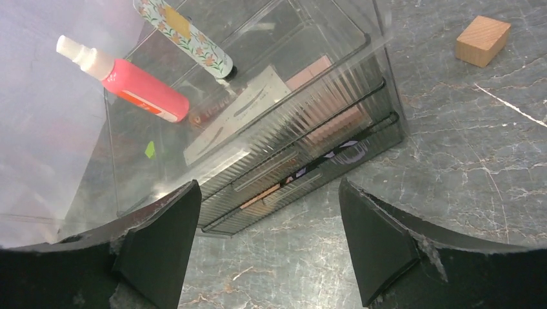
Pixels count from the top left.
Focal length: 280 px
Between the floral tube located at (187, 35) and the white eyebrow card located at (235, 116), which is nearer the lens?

The floral tube, by the look of it.

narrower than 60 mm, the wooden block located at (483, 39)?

yes

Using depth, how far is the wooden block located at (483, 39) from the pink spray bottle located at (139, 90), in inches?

About 12.7 in apart.

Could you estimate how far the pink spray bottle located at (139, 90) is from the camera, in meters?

About 0.262 m.

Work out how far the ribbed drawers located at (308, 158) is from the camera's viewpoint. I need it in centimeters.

26.1 cm or so.

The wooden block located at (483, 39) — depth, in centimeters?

Looks like 25.4 cm.

